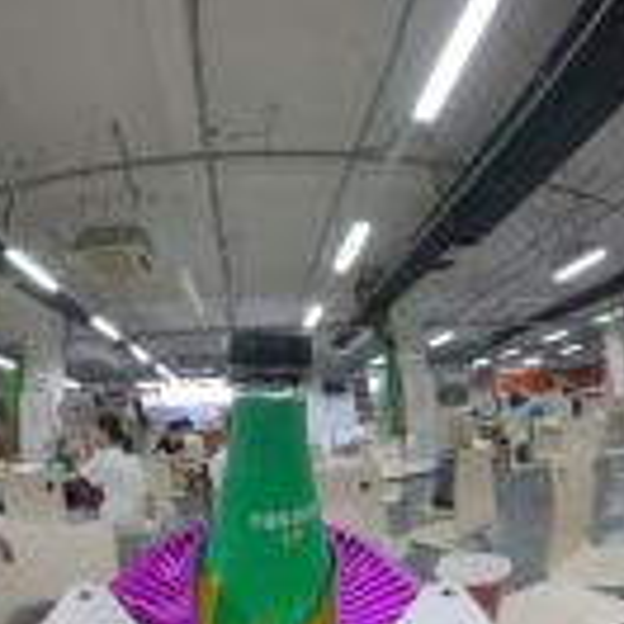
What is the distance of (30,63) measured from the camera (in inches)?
90.66

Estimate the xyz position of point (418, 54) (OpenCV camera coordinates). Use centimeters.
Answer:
(90.5, -210.2, 275.6)

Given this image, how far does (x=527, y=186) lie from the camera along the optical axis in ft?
11.24

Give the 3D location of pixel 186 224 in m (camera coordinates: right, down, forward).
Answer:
(-1.519, -1.117, 4.891)

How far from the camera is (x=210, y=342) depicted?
7.79 metres

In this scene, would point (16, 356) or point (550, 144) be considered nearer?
point (550, 144)

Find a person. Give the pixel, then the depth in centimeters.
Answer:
(115, 479), 219.7 centimeters

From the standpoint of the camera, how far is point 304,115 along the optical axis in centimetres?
351.8

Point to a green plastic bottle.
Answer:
(267, 527)

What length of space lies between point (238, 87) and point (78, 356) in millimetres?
6058

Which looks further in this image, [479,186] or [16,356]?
[16,356]

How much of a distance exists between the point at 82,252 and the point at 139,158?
1.15 meters

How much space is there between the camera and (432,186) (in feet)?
14.98

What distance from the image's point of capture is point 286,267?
20.322 ft

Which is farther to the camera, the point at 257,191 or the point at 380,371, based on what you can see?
the point at 380,371

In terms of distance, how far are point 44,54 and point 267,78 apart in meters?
1.90

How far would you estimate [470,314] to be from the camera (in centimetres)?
773.8

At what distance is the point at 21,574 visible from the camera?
551 mm

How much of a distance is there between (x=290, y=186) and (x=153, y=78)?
1899mm
